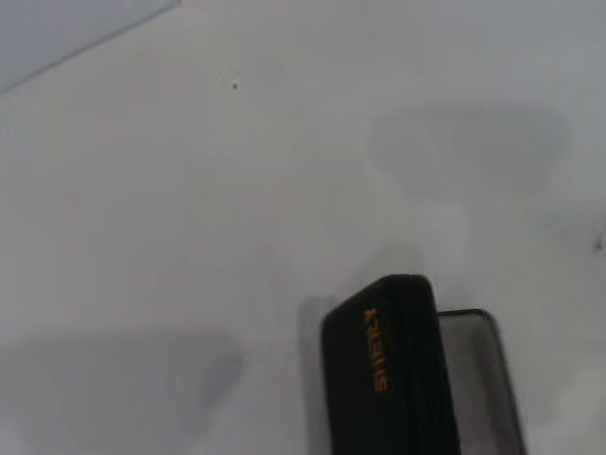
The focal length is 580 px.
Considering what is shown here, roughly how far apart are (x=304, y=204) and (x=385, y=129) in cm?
6.4

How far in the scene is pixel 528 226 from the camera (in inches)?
11.70

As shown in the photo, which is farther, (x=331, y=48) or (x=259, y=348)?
(x=331, y=48)

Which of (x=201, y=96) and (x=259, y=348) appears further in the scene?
(x=201, y=96)

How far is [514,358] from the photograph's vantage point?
26.7 centimetres

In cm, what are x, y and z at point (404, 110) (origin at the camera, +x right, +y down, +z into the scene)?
(6.0, -6.7, 32.3)

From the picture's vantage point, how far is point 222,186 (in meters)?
0.302

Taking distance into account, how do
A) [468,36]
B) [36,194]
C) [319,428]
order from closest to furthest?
[319,428], [36,194], [468,36]

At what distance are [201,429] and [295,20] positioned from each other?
0.234m

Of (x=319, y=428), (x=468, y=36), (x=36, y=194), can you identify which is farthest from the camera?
(x=468, y=36)

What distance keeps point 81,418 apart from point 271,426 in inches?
3.25

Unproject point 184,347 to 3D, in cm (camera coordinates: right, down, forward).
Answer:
(-5.2, 5.5, 26.9)

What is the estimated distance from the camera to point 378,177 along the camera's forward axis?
0.306 m

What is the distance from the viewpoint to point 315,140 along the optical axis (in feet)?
1.030

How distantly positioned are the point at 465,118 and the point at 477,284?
97 millimetres

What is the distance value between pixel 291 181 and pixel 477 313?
0.114 meters

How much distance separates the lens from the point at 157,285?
0.921 feet

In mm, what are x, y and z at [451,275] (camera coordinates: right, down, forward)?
(76, 22, 285)

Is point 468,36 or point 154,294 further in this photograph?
point 468,36

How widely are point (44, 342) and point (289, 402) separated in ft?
0.380

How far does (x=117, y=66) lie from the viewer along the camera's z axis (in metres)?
0.329

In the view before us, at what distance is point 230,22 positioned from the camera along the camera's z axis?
13.46 inches

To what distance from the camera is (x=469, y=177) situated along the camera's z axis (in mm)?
307
